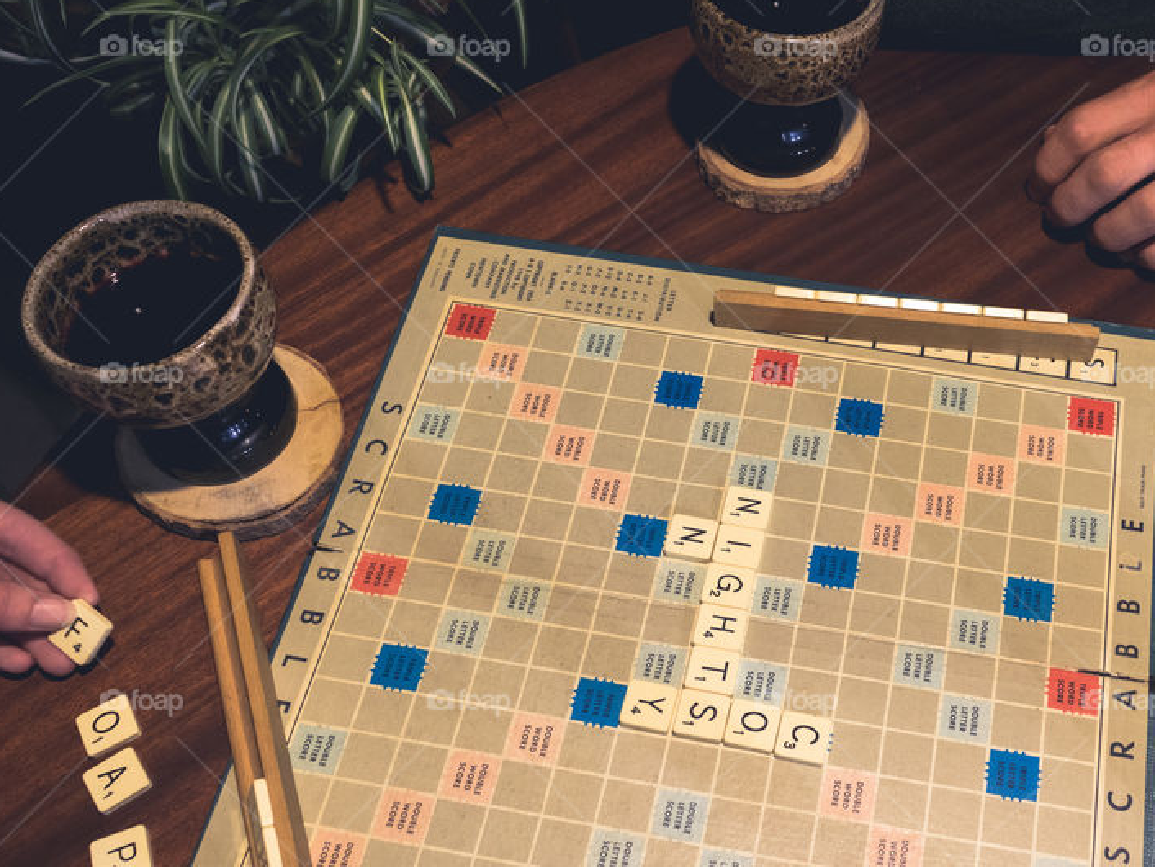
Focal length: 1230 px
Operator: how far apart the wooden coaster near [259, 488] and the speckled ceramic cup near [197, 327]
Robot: about 7.4 cm
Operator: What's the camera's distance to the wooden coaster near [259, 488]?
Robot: about 52.5 cm
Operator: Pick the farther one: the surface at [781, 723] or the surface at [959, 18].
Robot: the surface at [959, 18]
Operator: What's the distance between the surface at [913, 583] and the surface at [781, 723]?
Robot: about 8.0 cm
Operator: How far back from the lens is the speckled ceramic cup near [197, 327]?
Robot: about 49.2 cm
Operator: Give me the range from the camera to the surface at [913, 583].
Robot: about 50.9 cm
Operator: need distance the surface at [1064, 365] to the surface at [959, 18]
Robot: about 20.7 cm
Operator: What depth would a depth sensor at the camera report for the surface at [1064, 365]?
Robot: about 55.5 cm
